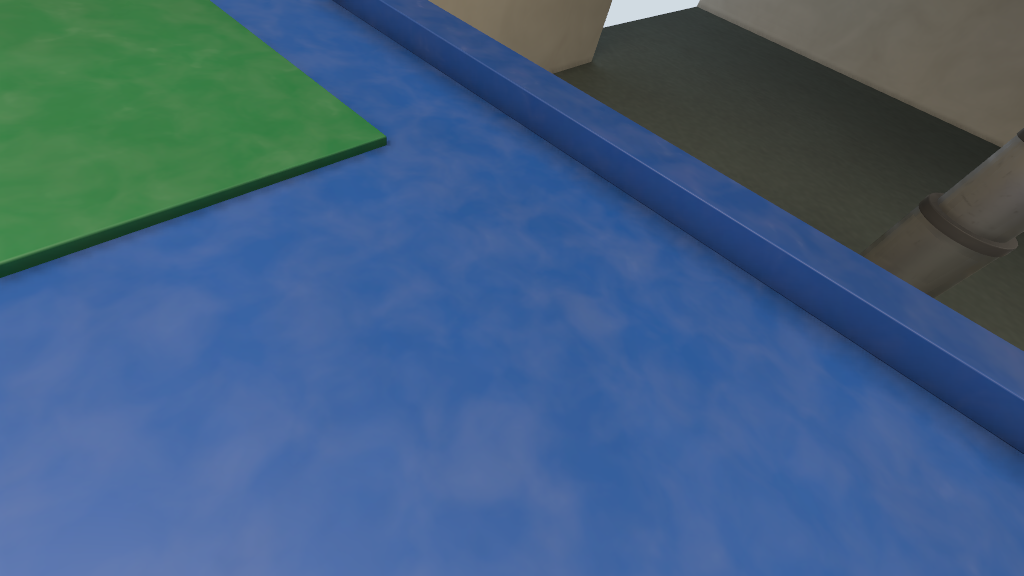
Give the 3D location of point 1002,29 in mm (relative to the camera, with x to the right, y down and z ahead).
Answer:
(4122, -2172, 3512)

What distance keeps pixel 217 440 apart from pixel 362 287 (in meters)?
0.124

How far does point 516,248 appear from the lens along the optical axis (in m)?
0.361

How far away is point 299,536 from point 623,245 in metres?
0.326

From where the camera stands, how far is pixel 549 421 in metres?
0.266

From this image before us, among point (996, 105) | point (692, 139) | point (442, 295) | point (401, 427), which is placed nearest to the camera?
point (401, 427)

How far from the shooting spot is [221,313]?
0.265 metres

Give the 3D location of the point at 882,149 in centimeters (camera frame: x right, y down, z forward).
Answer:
(278.4, -104.1, 314.1)

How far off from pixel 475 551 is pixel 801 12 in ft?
19.095

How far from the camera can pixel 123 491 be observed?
0.197 meters

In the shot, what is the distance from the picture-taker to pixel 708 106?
2.942m

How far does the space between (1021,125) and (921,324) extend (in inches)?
218.18

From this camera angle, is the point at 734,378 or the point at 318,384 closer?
the point at 318,384

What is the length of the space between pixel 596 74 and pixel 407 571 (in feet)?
10.439

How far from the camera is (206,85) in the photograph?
397 millimetres

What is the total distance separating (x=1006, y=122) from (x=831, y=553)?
573.2 centimetres

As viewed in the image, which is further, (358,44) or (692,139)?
(692,139)

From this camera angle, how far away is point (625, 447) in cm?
26.6

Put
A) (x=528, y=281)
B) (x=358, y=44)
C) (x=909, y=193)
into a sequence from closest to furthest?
(x=528, y=281)
(x=358, y=44)
(x=909, y=193)

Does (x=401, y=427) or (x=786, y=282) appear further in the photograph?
(x=786, y=282)

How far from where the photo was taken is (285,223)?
1.060 feet

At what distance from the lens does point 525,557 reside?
21.5 centimetres

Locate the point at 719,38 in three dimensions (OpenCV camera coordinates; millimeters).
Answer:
(2057, -2474, 4144)
